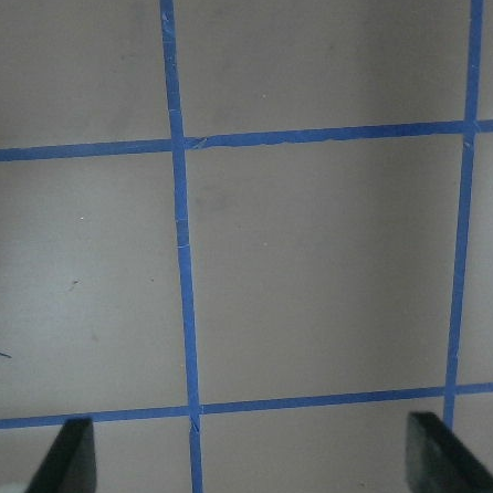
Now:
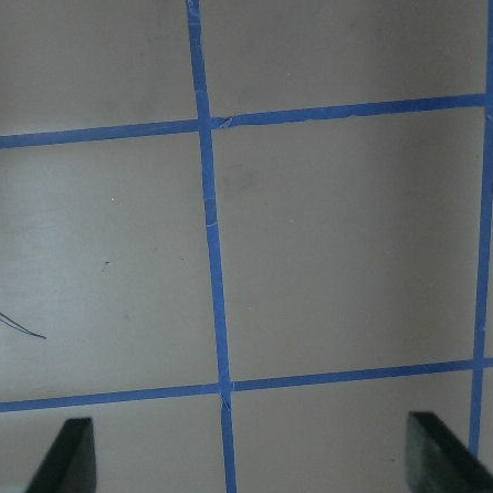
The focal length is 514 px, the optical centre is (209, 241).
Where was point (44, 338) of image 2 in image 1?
[9, 357]
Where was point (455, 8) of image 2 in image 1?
[436, 34]
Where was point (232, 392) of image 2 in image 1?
[201, 416]
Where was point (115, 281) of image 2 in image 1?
[83, 301]
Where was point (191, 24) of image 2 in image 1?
[166, 42]
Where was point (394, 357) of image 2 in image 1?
[366, 383]
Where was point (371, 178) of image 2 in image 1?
[347, 203]
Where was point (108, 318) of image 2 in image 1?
[76, 339]
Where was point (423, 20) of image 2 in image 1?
[403, 45]
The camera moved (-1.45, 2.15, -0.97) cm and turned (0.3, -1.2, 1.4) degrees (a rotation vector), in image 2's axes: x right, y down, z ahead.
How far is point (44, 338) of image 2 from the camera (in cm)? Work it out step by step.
Same point in image 1: (9, 357)
Lens distortion: small
Corrected for the turn = (9, 357) rotated by (-0.3, 1.2, -1.4) degrees = (24, 364)
Parallax in y = 364 - 338 = 26 px
Pixels from centre = 364 - 241 = 123 px
Depth = (focal length · move down - pixels from centre · move ahead) / parallax = (514 · 2.15 - 123 · (-0.97)) / 26 = (1105.1 - (-119.31)) / 26 = 1224.41 / 26 = 47.1 cm
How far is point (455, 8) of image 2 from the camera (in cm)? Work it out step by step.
Same point in image 1: (436, 34)
Lens distortion: small
Corrected for the turn = (436, 34) rotated by (-0.3, 1.2, -1.4) degrees = (443, 30)
Parallax in y = 30 - 8 = 22 px
Pixels from centre = 30 - 241 = -211 px
Depth = (focal length · move down - pixels from centre · move ahead) / parallax = (514 · 2.15 - (-211) · (-0.97)) / 22 = (1105.1 - 204.67) / 22 = 900.43 / 22 = 40.9 cm
